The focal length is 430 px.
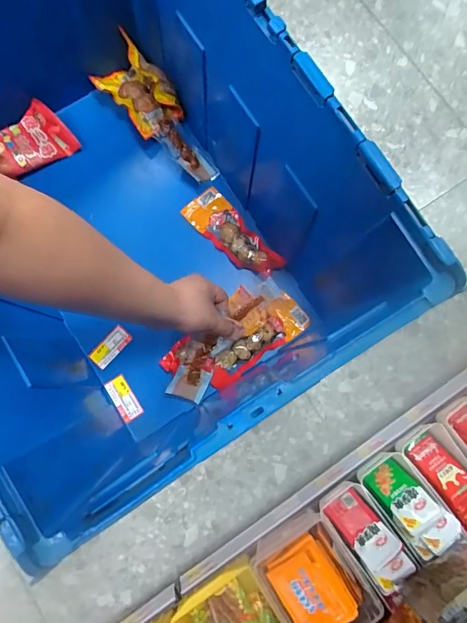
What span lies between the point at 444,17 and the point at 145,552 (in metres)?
1.765

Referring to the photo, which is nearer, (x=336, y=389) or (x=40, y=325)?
(x=40, y=325)

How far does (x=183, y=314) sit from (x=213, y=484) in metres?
0.709

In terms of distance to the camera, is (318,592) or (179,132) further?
(318,592)

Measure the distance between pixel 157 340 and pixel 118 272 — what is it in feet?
0.821

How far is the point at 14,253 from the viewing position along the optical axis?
305 mm

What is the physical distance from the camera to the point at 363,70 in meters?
1.259

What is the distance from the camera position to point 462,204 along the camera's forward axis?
3.925 ft

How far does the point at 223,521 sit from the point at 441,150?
1180mm

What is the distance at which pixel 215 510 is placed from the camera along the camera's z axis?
3.417 ft

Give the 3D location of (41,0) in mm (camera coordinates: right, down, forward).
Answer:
(-240, -389, 537)

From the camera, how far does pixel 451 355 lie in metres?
1.098

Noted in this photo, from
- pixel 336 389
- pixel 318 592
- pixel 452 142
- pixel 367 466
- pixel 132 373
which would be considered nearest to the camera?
pixel 132 373

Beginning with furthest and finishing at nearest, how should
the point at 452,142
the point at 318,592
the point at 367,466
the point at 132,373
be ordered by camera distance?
the point at 452,142
the point at 367,466
the point at 318,592
the point at 132,373

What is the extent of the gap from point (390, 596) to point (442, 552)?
0.127 metres

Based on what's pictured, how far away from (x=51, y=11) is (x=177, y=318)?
1.440 ft

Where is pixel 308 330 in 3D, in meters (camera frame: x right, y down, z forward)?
(0.112, 0.028, 0.641)

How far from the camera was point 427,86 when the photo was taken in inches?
50.81

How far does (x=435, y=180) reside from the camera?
3.971 ft

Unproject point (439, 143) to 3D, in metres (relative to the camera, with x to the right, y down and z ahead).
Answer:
(0.600, -0.489, 1.248)

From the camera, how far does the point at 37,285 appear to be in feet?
1.125

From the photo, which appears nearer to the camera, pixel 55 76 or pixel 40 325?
pixel 40 325

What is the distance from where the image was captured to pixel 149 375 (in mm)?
630
